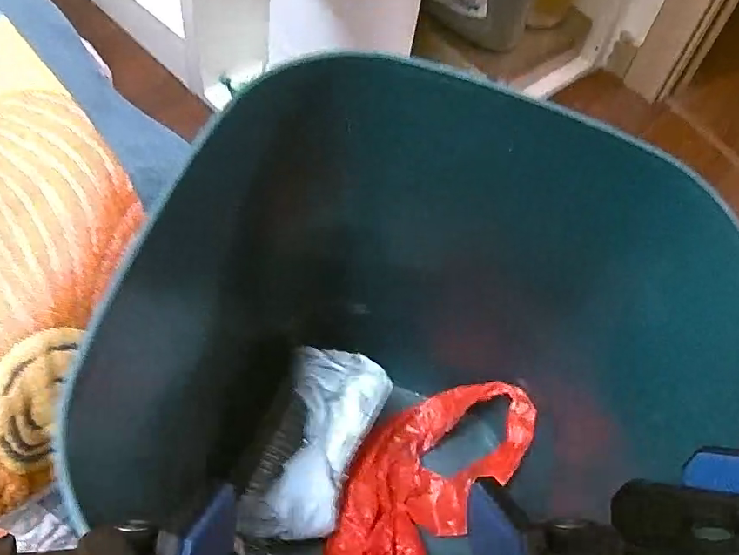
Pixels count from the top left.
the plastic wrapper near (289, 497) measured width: 2.0 inches
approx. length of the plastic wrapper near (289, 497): 5.0 inches
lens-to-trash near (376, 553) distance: 15.2 inches
